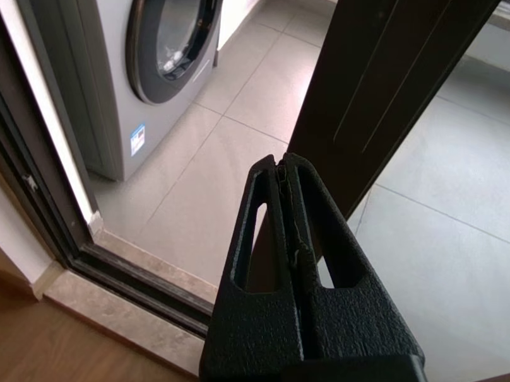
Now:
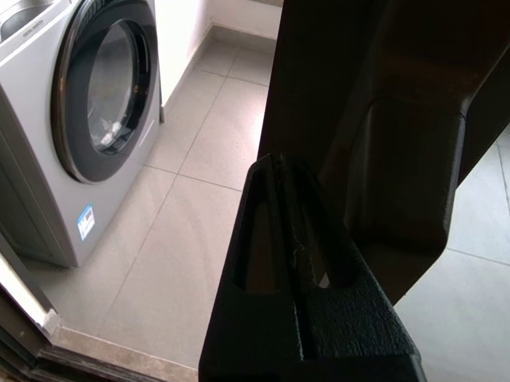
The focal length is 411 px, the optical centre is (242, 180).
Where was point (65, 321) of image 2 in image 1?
[107, 226]
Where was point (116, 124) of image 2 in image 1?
[178, 53]
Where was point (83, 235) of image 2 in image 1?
[133, 151]
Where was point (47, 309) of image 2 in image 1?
[94, 210]
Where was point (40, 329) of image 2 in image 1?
[87, 226]
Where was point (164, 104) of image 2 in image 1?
[220, 48]
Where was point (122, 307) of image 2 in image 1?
[157, 223]
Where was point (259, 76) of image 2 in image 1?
[313, 36]
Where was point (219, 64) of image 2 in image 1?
[277, 20]
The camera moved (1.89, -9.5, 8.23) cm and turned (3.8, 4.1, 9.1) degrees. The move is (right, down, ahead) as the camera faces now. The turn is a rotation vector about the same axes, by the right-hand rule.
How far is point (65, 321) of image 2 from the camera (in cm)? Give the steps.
Match in image 1: (107, 226)
Lens distortion: small
Without the rotation = (107, 226) rotated by (-3.8, -4.1, -9.1) degrees = (84, 279)
Shift in y = 279 - 321 = -42 px
Pixels from centre = 279 - 180 = 99 px
Depth = (focal length * move down - pixels from centre * move ahead) / shift = (411 * (-9.5) - 99 * 8.23) / (-42) = (-3904.5 - 814.77) / (-42) = -4719.27 / (-42) = 112.4 cm
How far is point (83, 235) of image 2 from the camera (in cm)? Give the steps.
Match in image 1: (133, 151)
Lens distortion: small
Without the rotation = (133, 151) rotated by (-3.8, -4.1, -9.1) degrees = (100, 198)
Shift in y = 198 - 235 = -37 px
Pixels from centre = 198 - 180 = 18 px
Depth = (focal length * move down - pixels from centre * move ahead) / shift = (411 * (-9.5) - 18 * 8.23) / (-37) = (-3904.5 - 148.14) / (-37) = -4052.64 / (-37) = 109.5 cm
